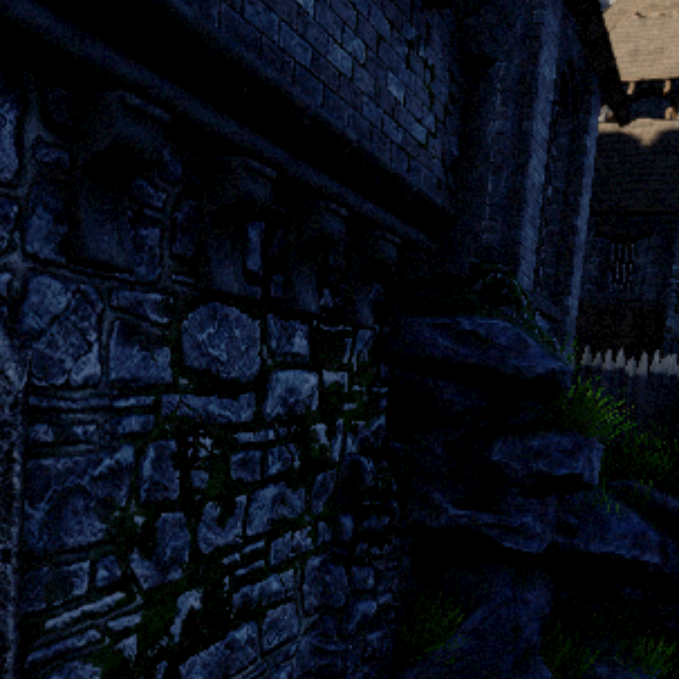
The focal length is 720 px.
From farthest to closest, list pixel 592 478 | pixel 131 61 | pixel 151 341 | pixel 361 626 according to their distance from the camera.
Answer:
pixel 592 478 > pixel 361 626 > pixel 151 341 > pixel 131 61

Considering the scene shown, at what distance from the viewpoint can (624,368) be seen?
15.2 meters

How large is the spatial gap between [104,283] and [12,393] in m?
0.90

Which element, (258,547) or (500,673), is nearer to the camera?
(258,547)

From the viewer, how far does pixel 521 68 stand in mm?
10372

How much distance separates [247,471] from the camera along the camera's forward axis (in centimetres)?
536

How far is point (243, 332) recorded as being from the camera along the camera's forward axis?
526 centimetres

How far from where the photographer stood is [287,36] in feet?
16.1

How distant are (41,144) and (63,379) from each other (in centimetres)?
115

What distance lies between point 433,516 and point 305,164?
165 inches

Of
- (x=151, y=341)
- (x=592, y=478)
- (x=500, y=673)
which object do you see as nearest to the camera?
(x=151, y=341)

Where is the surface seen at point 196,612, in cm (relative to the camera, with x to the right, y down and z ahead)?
(-100, 193, 488)

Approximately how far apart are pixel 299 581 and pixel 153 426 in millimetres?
2350

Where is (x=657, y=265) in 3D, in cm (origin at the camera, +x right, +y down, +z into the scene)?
(897, -196, 1995)

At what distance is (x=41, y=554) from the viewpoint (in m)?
3.79

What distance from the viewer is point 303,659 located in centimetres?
619

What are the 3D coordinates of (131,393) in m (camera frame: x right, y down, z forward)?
(-1.21, 0.35, 4.33)

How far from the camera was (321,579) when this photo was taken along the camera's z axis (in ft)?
21.0

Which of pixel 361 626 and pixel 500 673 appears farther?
pixel 500 673

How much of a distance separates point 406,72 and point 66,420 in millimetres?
4217

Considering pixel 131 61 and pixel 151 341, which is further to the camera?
pixel 151 341

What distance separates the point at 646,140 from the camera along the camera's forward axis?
70.8 feet

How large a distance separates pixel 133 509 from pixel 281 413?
1.64m
